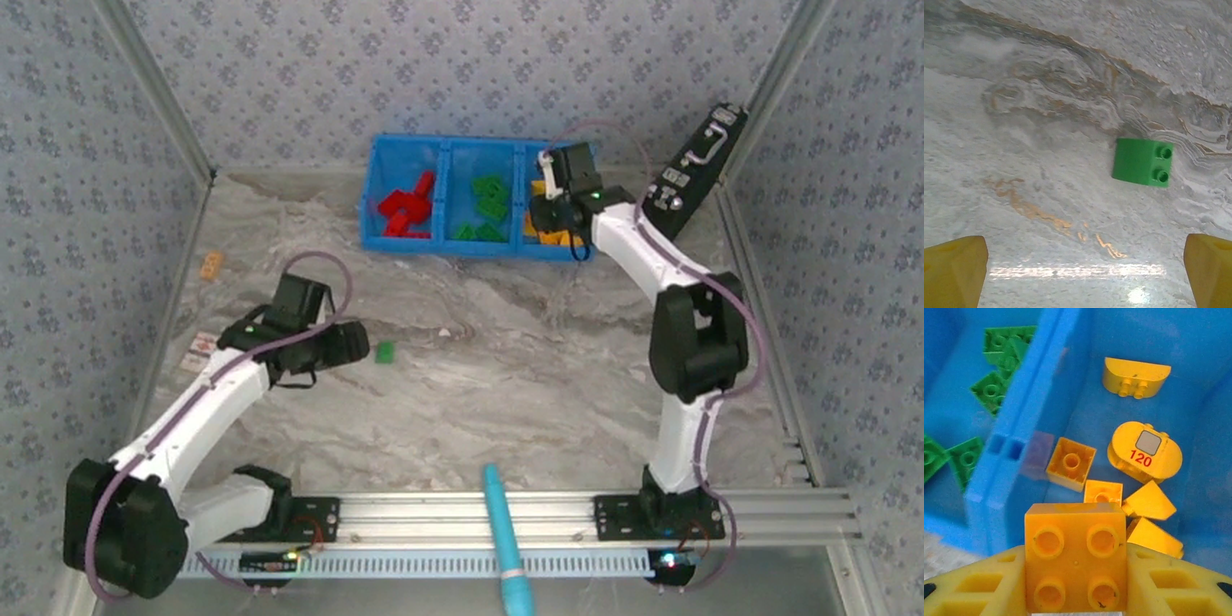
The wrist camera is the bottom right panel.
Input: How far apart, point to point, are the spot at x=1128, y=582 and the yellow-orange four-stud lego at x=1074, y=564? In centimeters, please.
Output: Around 1.6 centimeters.
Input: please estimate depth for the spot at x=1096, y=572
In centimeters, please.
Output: Around 7.7 centimeters.
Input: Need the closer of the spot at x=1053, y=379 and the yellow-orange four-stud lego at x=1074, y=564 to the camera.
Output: The yellow-orange four-stud lego at x=1074, y=564.
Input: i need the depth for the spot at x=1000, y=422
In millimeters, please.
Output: Around 138 millimeters.
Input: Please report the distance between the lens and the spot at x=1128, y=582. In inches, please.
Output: Around 2.9 inches.
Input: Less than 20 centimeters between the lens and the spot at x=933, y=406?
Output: Nope.
